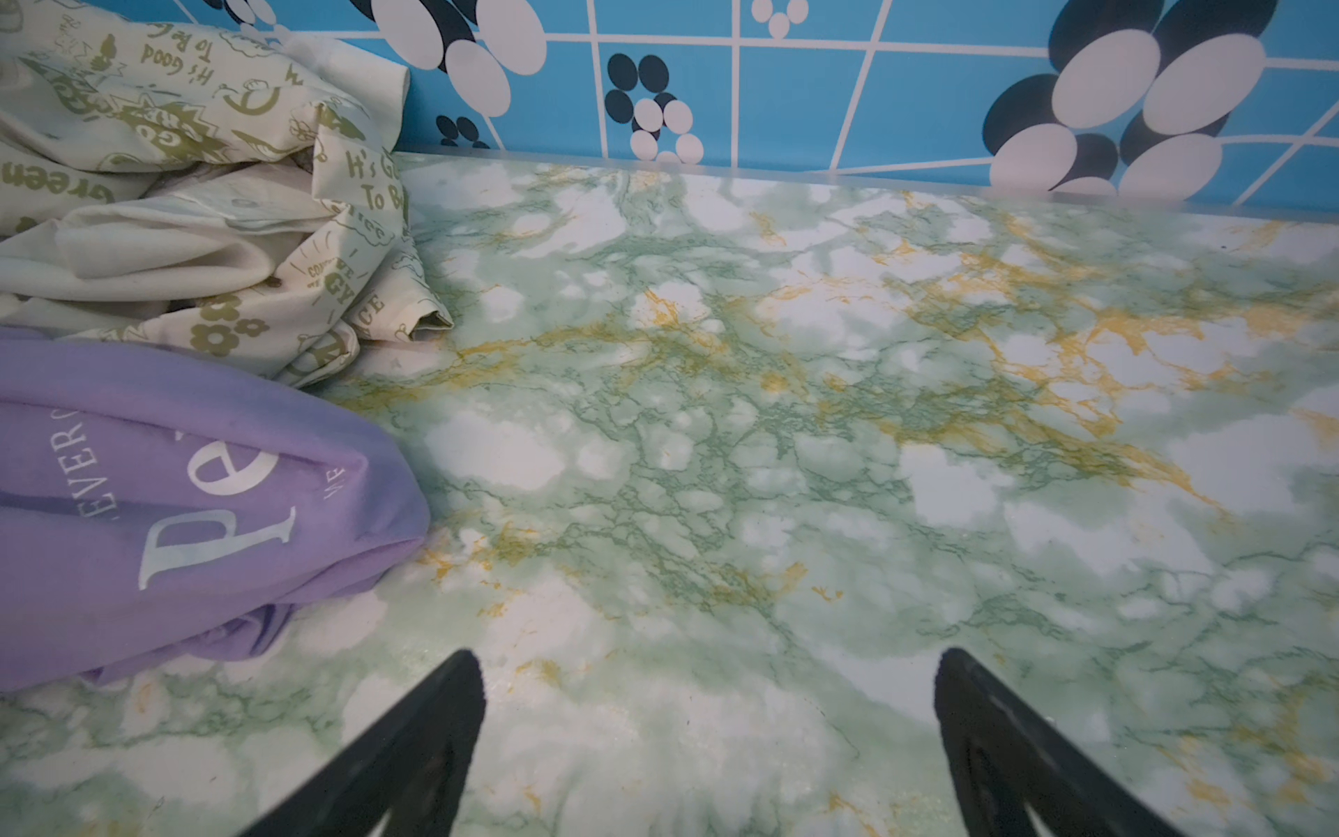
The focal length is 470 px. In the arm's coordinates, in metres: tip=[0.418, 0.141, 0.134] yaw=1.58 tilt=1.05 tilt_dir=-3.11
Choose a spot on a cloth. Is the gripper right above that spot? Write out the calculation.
Cloth: at (206, 501)
Spot straight below the gripper: (715, 704)
Error right in the picture: about -0.221 m
Error up in the picture: about 0.073 m
Picture right, in the arm's axes = (cos(yaw), sin(yaw)) = (cos(1.58), sin(1.58)) = (-0.009, 1.000)
Picture up, in the arm's axes = (-sin(yaw), cos(yaw)) = (-1.000, -0.009)
Move = error right * picture right + error up * picture up = -0.221 * (-0.009, 1.000) + 0.073 * (-1.000, -0.009) = (-0.071, -0.222) m
New position = tip + move = (0.418, 0.141) + (-0.071, -0.222) = (0.347, -0.081) m
Distance to move = sqrt((-0.071)^2 + (-0.222)^2) = 0.233 m
Lined up (within 0.02 m)? 0.233 >= 0.02, so no
